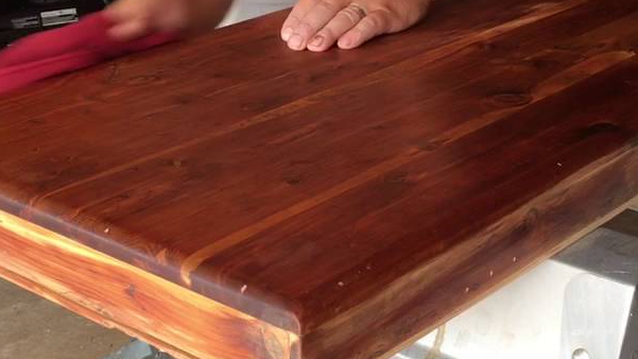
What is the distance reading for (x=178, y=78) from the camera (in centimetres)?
104

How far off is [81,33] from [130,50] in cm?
6

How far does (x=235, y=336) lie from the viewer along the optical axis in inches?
27.0

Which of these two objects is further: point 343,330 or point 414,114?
point 414,114

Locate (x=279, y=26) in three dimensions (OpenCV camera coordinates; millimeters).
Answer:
(-40, -157, 1211)

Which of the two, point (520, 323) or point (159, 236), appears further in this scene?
point (520, 323)

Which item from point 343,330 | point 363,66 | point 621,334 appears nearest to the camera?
point 343,330

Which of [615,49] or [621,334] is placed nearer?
[621,334]

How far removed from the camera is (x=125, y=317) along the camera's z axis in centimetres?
75

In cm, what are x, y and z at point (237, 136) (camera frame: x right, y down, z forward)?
(-6, -3, 90)

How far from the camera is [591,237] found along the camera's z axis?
91cm

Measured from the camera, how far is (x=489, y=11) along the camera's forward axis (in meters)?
1.25

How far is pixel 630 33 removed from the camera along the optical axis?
3.81 ft

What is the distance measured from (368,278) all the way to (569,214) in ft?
0.71

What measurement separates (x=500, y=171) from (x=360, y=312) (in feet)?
0.66

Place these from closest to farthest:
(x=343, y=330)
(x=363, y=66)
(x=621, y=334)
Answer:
1. (x=343, y=330)
2. (x=621, y=334)
3. (x=363, y=66)

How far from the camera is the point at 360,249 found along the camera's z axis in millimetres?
710

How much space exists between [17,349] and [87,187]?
5.40 ft

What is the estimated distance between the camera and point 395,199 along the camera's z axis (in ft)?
2.55

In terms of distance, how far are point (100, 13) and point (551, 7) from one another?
1.56ft

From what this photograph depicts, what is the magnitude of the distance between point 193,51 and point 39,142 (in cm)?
27

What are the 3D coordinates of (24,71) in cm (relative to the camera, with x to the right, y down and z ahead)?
(-25, -9, 103)

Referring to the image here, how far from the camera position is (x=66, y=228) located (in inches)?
29.9
